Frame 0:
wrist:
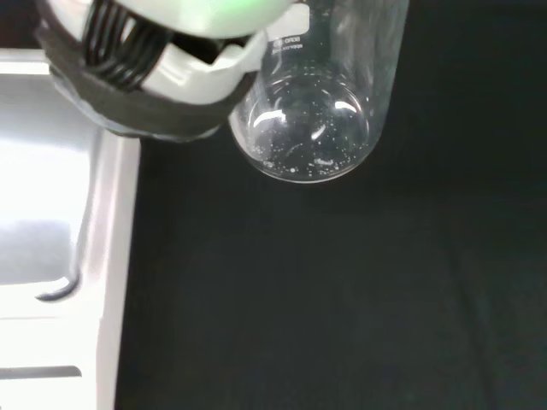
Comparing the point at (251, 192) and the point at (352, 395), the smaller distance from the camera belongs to the point at (352, 395).
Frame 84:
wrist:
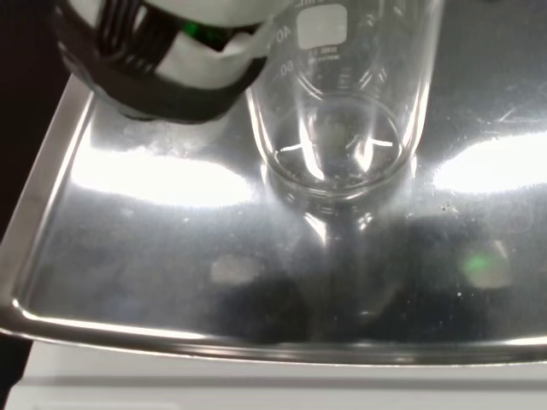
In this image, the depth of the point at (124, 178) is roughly 16.6 centimeters.
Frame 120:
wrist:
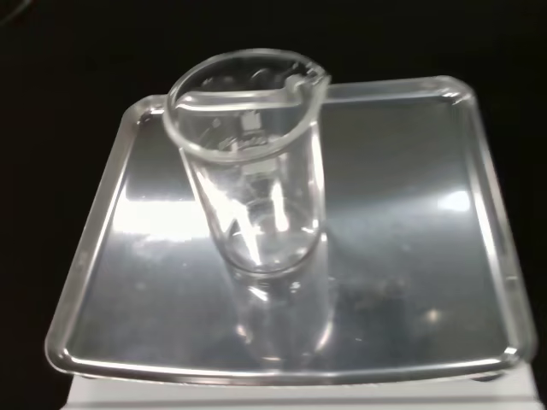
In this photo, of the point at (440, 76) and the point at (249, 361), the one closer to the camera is the point at (249, 361).
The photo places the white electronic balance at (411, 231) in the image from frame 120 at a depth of 22.9 centimeters.
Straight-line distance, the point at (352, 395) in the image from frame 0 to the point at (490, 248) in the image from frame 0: 14.2 centimeters.
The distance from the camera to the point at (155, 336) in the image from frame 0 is 32.0 centimeters.
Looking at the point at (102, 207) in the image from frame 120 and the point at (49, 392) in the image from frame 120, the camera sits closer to the point at (49, 392) in the image from frame 120.
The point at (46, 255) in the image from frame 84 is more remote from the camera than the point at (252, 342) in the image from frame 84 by 2.1 centimeters.
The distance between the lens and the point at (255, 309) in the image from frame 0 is 33.5 centimeters.
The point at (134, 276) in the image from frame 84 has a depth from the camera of 14.5 centimeters.
